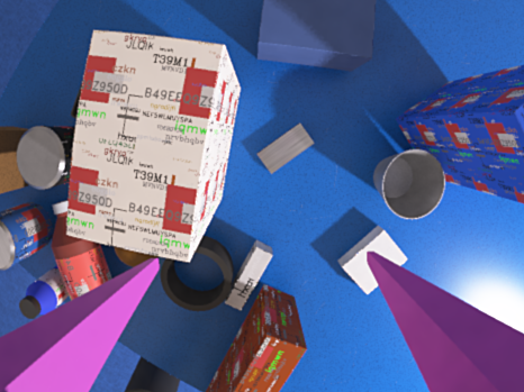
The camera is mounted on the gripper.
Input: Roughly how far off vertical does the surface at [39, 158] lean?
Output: 90 deg
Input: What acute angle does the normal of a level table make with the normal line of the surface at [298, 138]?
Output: 0 deg
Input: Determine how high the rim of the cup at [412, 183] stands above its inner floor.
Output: 3 inches
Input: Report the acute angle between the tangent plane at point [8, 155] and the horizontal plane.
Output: 90 deg
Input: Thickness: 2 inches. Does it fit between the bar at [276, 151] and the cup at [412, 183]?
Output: Yes
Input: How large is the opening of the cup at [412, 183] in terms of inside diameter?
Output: 3 inches
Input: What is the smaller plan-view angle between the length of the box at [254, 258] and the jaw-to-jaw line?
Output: 59 deg
